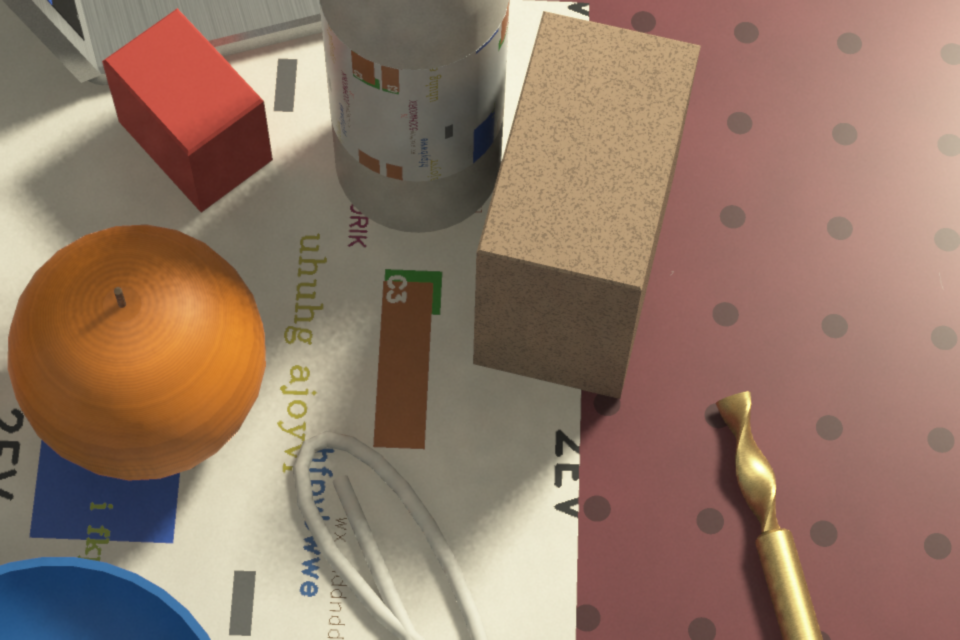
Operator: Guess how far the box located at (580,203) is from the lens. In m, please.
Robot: 0.698
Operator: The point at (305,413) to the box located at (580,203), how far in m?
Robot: 0.133
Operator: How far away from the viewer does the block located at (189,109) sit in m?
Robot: 0.762
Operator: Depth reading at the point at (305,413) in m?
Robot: 0.767
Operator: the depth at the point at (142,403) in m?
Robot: 0.696
